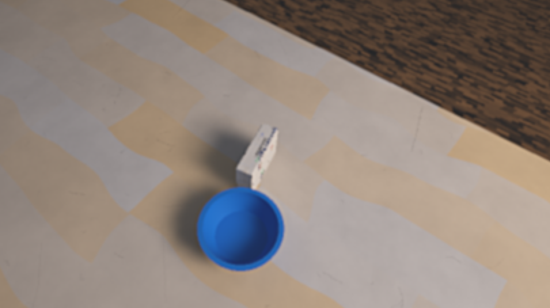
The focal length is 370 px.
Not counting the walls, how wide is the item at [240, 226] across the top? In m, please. ~0.07 m
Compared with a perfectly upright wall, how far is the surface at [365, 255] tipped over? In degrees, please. ~90°
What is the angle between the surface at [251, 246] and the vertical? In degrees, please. ~90°
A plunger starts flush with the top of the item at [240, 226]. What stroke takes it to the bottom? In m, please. ~0.02 m
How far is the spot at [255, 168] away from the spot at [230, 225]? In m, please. ~0.06 m
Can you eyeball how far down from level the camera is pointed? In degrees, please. ~57°
